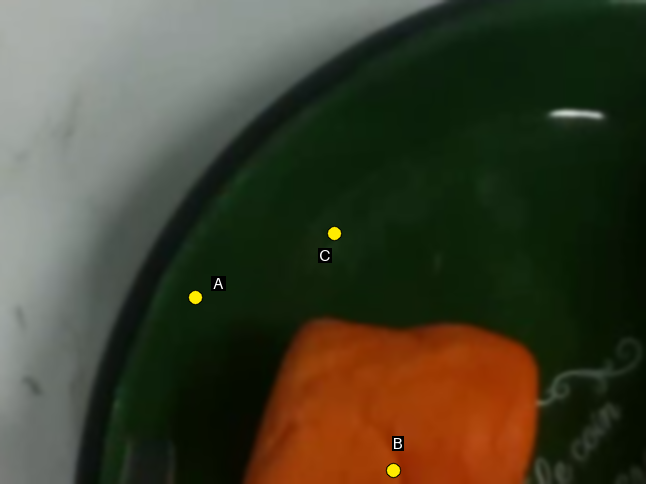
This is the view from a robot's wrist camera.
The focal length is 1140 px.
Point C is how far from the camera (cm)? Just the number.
24.3

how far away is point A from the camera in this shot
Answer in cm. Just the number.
22.9

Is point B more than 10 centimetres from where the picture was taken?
yes

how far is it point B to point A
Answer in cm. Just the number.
5.4

